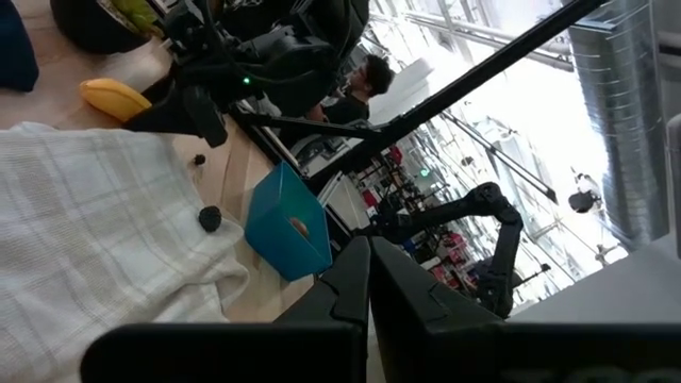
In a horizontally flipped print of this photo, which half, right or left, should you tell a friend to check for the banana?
Right
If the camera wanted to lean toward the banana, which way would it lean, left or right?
Left
